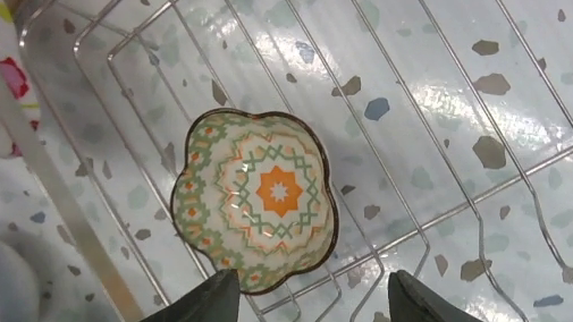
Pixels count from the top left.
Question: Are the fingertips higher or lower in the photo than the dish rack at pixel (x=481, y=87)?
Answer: In the photo, the fingertips appear lower than the dish rack at pixel (x=481, y=87).

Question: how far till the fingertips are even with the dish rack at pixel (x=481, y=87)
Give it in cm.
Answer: 14.0 cm.

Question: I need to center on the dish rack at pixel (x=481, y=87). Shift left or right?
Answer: Right, I think.

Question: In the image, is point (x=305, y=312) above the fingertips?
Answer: No.

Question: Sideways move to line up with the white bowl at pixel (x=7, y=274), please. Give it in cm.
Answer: 21.8 cm left or so.

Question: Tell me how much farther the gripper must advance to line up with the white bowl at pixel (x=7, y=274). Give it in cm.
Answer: Close to 9.1 cm.

